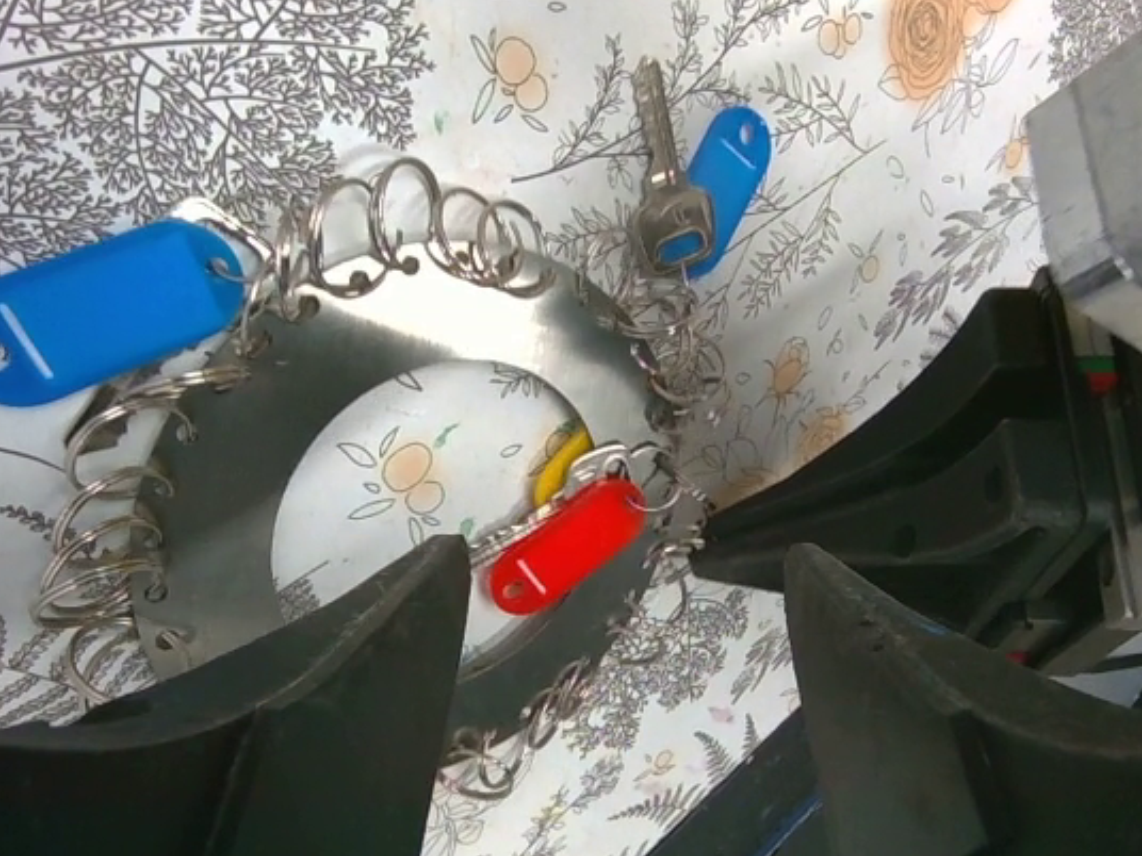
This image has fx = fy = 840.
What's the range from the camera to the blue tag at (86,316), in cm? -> 14.0
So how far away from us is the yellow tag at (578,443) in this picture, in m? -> 0.227
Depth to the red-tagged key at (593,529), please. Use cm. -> 22.7
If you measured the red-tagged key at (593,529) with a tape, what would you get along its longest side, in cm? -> 4.9
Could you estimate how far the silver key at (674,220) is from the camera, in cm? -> 21.8
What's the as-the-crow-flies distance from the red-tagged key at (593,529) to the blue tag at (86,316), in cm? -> 12.7
